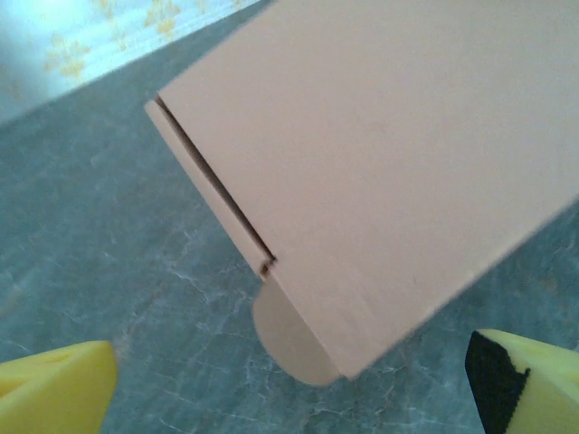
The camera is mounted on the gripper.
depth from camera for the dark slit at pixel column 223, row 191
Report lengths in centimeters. It's 13.1 centimeters away.
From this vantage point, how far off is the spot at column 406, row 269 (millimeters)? Estimated at 100 millimeters.
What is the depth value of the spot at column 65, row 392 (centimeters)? 7.0 centimeters.
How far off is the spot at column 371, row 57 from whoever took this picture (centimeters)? It's roughly 13.2 centimeters from the lens.
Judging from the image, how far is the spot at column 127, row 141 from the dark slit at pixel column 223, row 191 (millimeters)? Around 288 millimeters.
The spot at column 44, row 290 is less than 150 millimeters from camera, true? No.
